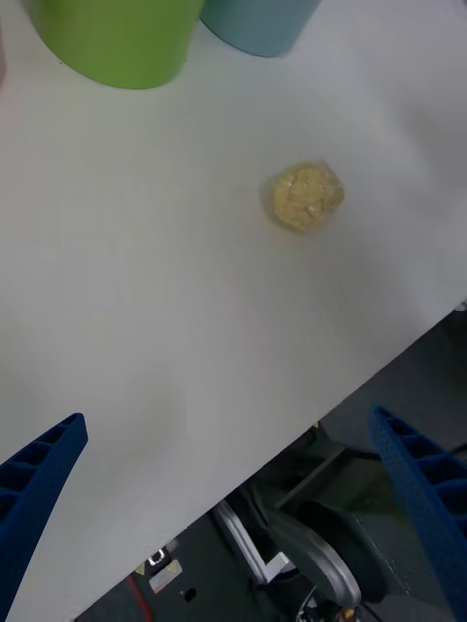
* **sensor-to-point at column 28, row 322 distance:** 11.2 in
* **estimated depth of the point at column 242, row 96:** 17.0 in
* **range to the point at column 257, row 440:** 12.6 in
